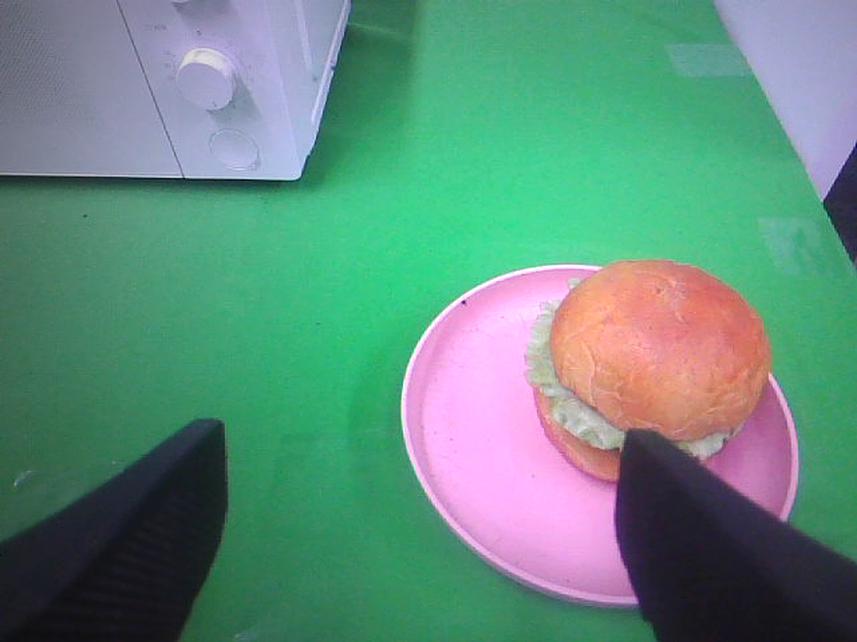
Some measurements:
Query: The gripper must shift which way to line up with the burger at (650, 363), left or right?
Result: right
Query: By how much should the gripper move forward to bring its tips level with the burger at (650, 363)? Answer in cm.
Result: 17.5 cm
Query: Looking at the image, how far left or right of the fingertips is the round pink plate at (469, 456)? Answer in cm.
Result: right by 2.2 cm
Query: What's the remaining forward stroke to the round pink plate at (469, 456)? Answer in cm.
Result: 21.6 cm
